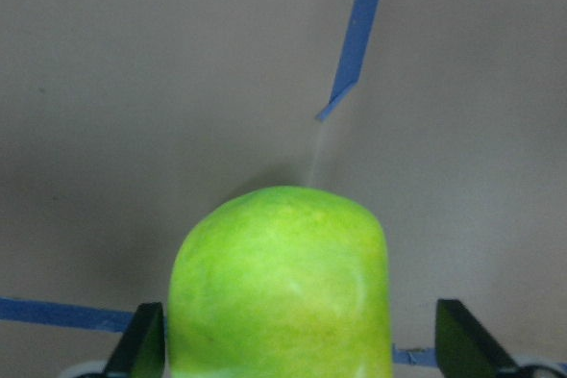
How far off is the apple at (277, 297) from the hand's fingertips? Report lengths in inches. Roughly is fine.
Around 1 inch
